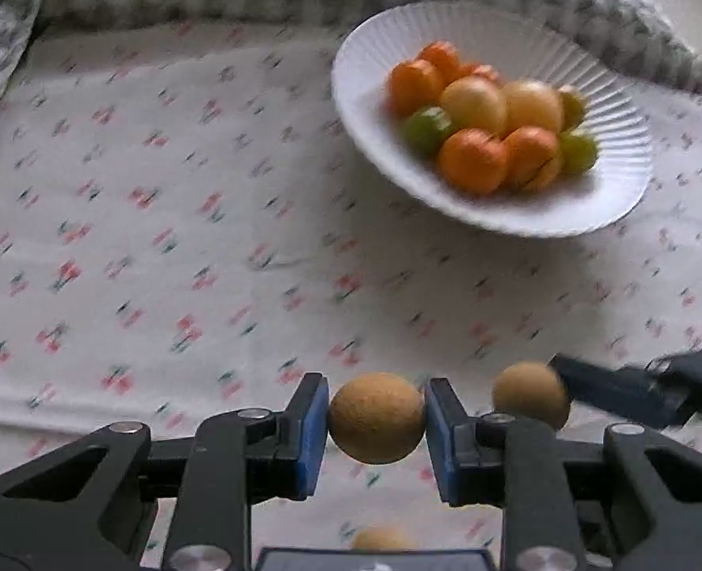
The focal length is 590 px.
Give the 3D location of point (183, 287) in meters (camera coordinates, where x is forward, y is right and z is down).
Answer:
(0.299, -0.087, 0.002)

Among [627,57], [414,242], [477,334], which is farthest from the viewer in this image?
[627,57]

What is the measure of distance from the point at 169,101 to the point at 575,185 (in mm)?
267

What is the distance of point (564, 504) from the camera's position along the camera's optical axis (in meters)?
0.073

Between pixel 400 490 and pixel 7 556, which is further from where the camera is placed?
pixel 400 490

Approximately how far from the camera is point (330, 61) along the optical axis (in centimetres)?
39.8

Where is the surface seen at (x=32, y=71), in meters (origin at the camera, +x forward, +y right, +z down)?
(0.364, -0.235, -0.152)

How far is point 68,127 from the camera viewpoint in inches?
13.44

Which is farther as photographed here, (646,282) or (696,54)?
(696,54)

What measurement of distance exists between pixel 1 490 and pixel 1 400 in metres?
0.221

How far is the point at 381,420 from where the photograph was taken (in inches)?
5.76

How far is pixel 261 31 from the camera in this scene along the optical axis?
406 millimetres

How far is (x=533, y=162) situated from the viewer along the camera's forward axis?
318 millimetres

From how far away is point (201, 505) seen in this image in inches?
2.90

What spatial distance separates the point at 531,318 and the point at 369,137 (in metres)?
0.136

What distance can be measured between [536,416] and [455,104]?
207mm

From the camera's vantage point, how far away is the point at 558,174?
35.1cm

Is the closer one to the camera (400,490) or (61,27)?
(400,490)

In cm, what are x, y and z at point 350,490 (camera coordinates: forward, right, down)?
(25.9, -0.1, 9.4)

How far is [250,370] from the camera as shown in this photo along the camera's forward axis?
28.2cm

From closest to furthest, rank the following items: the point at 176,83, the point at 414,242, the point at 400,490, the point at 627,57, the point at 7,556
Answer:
the point at 7,556 < the point at 400,490 < the point at 414,242 < the point at 176,83 < the point at 627,57

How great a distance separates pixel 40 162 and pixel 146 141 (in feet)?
0.232

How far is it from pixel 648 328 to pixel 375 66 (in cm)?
24.1
